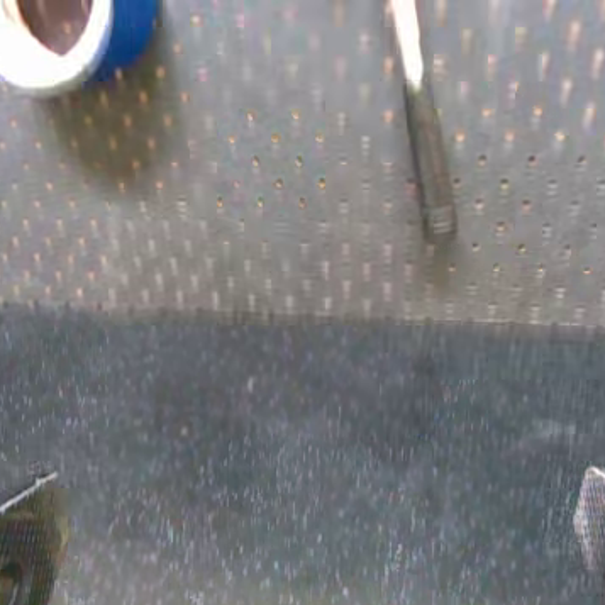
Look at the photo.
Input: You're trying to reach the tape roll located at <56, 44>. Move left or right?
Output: left
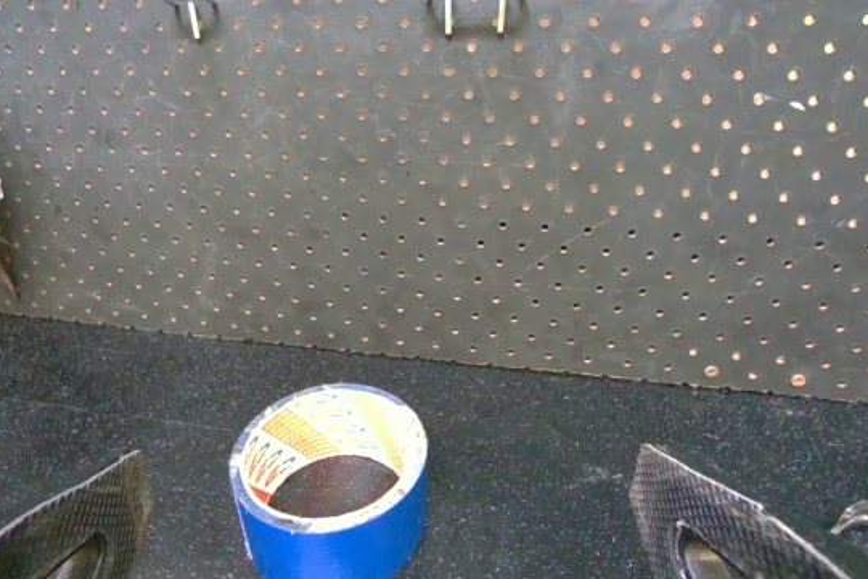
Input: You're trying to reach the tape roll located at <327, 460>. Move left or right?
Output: left
